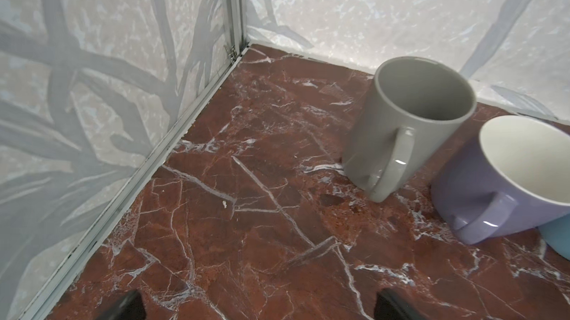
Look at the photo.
[request] At a 11 centimetres opening, is the grey mug at x=420, y=99 too wide for the gripper fingers?
1: No
2: Yes
[reply] 1
[request] In terms of the image's left and right, which way does the lavender mug at x=522, y=175 go to reach the grey mug at x=420, y=99?
1: left
2: right
[reply] 1
[request] Tell me if the grey mug at x=420, y=99 is up or down from the lavender mug at x=522, y=175 in this photo.
1: down
2: up
[reply] 2
